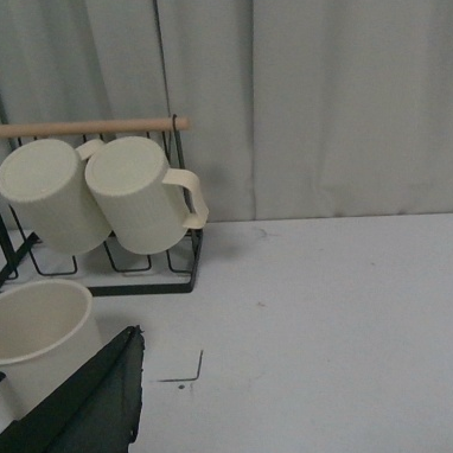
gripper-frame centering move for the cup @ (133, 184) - left by 137 millimeters and down by 111 millimeters
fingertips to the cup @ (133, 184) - 351 millimeters
